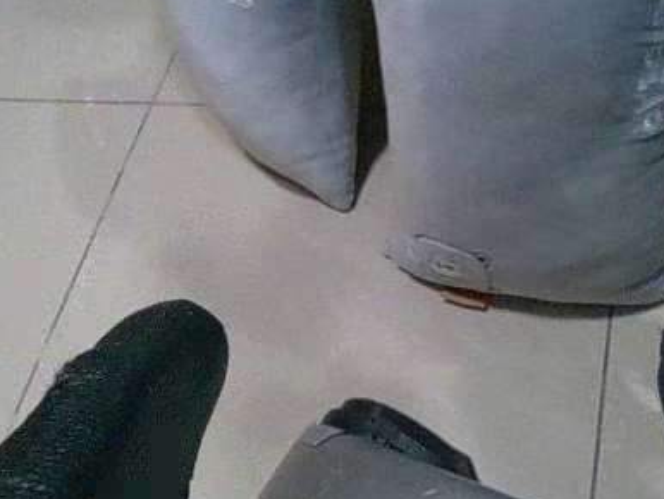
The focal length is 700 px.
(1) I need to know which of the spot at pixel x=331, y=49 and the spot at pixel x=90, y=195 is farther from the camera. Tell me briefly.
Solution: Farther: the spot at pixel x=90, y=195
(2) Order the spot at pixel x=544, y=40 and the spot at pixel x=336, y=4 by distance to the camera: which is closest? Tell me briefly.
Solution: It looks like the spot at pixel x=544, y=40 is nearer.
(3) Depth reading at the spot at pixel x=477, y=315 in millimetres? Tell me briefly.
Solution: Its depth is about 650 millimetres.
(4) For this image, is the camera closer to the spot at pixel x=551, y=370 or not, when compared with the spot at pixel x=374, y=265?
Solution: Yes.
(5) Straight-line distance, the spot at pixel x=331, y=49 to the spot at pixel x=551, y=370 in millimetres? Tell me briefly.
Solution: Best guess: 340 millimetres.
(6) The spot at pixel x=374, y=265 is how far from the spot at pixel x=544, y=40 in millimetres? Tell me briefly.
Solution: They're about 342 millimetres apart.
